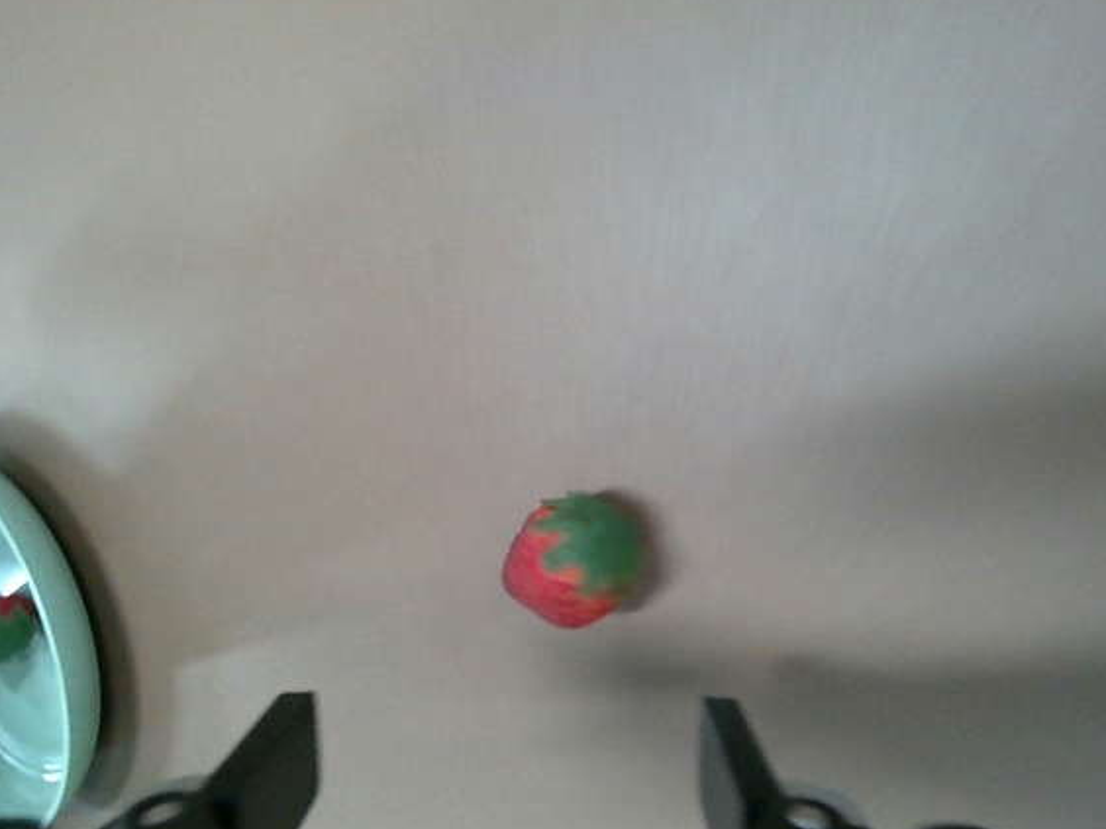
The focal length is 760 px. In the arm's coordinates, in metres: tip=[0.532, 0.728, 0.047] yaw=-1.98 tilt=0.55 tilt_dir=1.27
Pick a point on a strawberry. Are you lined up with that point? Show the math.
Strawberry: pixel (579, 551)
Spot straight below the gripper: (619, 636)
Offset right in the picture ≈ -0.001 m
Offset up in the picture ≈ 0.029 m
Picture right, in the arm's axes = (cos(yaw), sin(yaw)) = (cos(-1.98), sin(-1.98)) = (-0.398, -0.917)
Picture up, in the arm's axes = (-sin(yaw), cos(yaw)) = (0.917, -0.398)
Move = offset right * picture right + offset up * picture up = -0.001 * (-0.398, -0.917) + 0.029 * (0.917, -0.398) = (0.027, -0.011) m
Target = tip + move = (0.532, 0.728) + (0.027, -0.011) = (0.559, 0.717) m
Distance to move = sqrt(0.027^2 + (-0.011)^2) = 0.029 m
Lined up (within 0.02 m)? 0.029 >= 0.02, so no
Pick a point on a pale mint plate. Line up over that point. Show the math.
Pale mint plate: pixel (12, 751)
Spot straight below the gripper: (619, 636)
Offset right in the picture ≈ -0.331 m
Offset up in the picture ≈ -0.128 m
Picture right, in the arm's axes = (cos(yaw), sin(yaw)) = (cos(-1.98), sin(-1.98)) = (-0.398, -0.917)
Picture up, in the arm's axes = (-sin(yaw), cos(yaw)) = (0.917, -0.398)
Move = offset right * picture right + offset up * picture up = -0.331 * (-0.398, -0.917) + (-0.128) * (0.917, -0.398) = (0.014, 0.354) m
Target = tip + move = (0.532, 0.728) + (0.014, 0.354) = (0.546, 1.082) m
Distance to move = sqrt(0.014^2 + 0.354^2) = 0.354 m
Lined up to begin with (within 0.02 m)? 0.354 >= 0.02, so no
